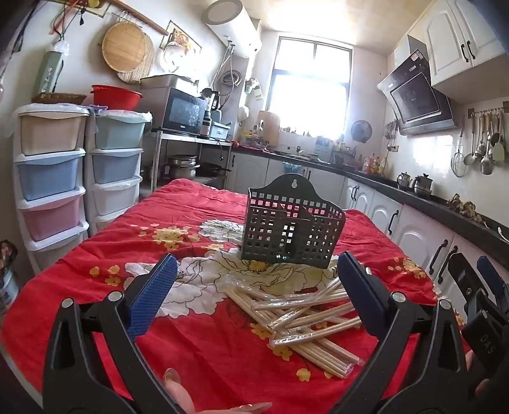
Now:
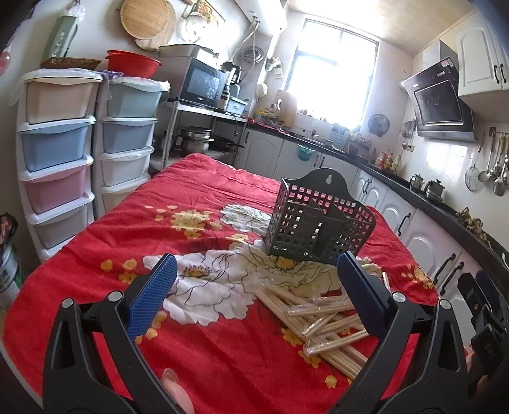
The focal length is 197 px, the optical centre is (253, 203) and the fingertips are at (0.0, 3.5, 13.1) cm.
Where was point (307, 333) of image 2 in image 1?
[273, 325]
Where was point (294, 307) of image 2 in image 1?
[262, 302]
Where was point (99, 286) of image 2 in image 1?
[87, 288]
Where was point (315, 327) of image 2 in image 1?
[283, 320]
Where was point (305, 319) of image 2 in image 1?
[274, 313]
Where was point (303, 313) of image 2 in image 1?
[270, 307]
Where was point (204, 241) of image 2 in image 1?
[181, 251]
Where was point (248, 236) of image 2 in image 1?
[223, 245]
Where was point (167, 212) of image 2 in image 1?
[150, 229]
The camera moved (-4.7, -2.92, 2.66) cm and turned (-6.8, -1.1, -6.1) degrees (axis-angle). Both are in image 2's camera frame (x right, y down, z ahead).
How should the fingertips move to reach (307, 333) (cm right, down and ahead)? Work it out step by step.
In image 1: (273, 325)
Lens distortion: too large to triangulate
Depth: about 17.8 cm
Right of the camera: about 6.0 cm
Down from the camera: about 14.6 cm
From the fingertips = (right, down, depth) - fingertips = (6.0, 14.6, 17.8) - (0.0, 3.5, 13.1) = (6.0, 11.1, 4.7) cm
Between the fingers? no
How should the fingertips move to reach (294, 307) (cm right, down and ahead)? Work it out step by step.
In image 1: (262, 302)
Lens distortion: too large to triangulate
Depth: about 21.3 cm
Right of the camera: about 5.0 cm
Down from the camera: about 12.7 cm
From the fingertips = (right, down, depth) - fingertips = (5.0, 12.7, 21.3) - (0.0, 3.5, 13.1) = (5.0, 9.2, 8.2) cm
Between the fingers? no
